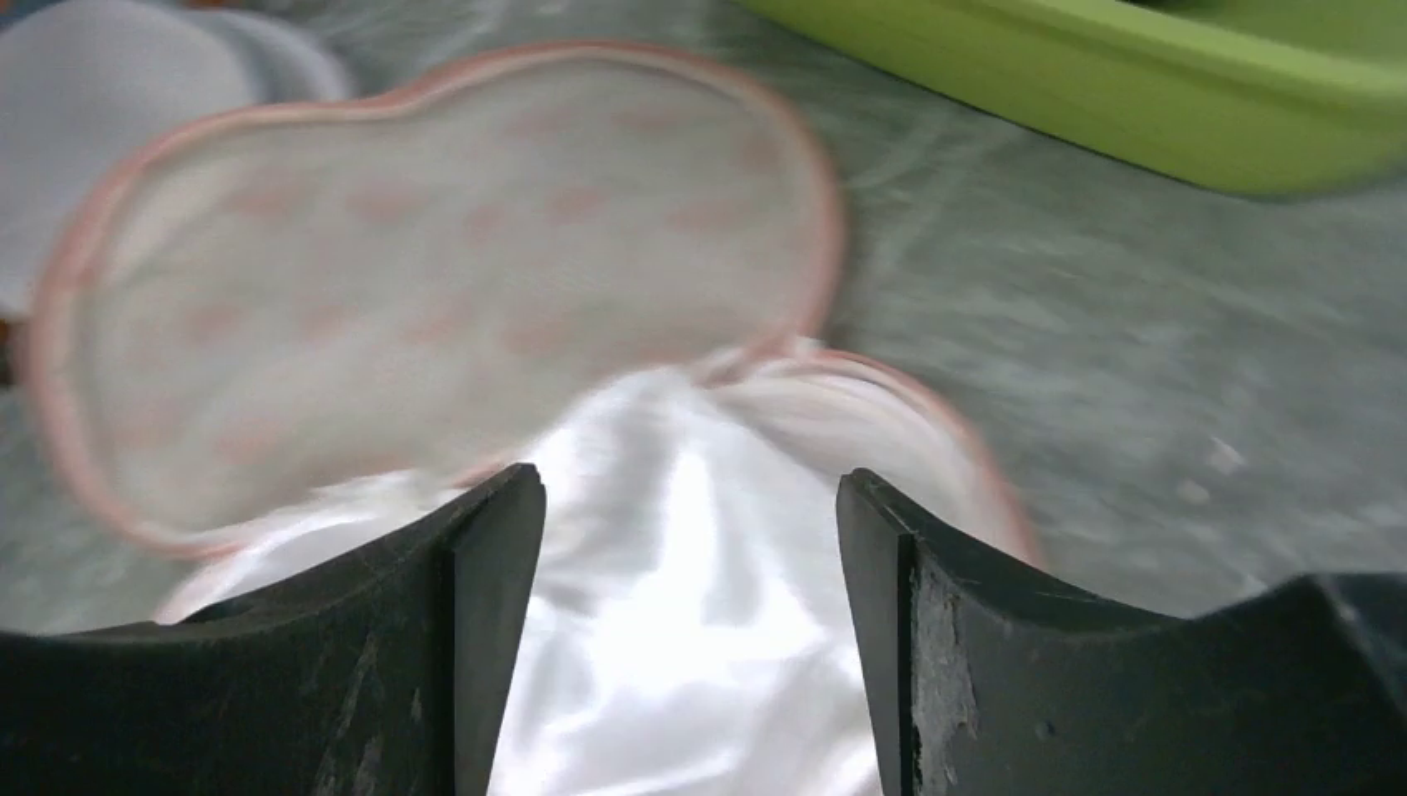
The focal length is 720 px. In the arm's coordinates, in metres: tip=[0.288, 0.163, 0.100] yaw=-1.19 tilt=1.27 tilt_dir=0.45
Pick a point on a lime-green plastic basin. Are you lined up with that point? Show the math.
Lime-green plastic basin: at (1233, 92)
Where the gripper would land if lowered straight down: (746, 542)
Offset right in the image ≈ 0.142 m
Offset up in the image ≈ 0.111 m
Image right, in the arm's axes = (cos(yaw), sin(yaw)) = (cos(-1.19), sin(-1.19)) = (0.372, -0.928)
Image up, in the arm's axes = (-sin(yaw), cos(yaw)) = (0.928, 0.372)
Move = offset right * image right + offset up * image up = 0.142 * (0.372, -0.928) + 0.111 * (0.928, 0.372) = (0.156, -0.090) m
Target = tip + move = (0.288, 0.163) + (0.156, -0.090) = (0.444, 0.073) m
Distance to move = sqrt(0.156^2 + (-0.090)^2) = 0.180 m
Lined up (within 0.02 m)? 0.180 >= 0.02, so no
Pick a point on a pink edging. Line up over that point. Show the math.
Pink edging: at (75, 261)
Where the gripper would land if lowered straight down: (746, 542)
Offset right in the image ≈ -0.260 m
Offset up in the image ≈ 0.116 m
Image right, in the arm's axes = (cos(yaw), sin(yaw)) = (cos(-1.19), sin(-1.19)) = (0.372, -0.928)
Image up, in the arm's axes = (-sin(yaw), cos(yaw)) = (0.928, 0.372)
Move = offset right * image right + offset up * image up = -0.260 * (0.372, -0.928) + 0.116 * (0.928, 0.372) = (0.011, 0.284) m
Target = tip + move = (0.288, 0.163) + (0.011, 0.284) = (0.299, 0.447) m
Distance to move = sqrt(0.011^2 + 0.284^2) = 0.284 m
Lined up already (within 0.02 m)? 0.284 >= 0.02, so no
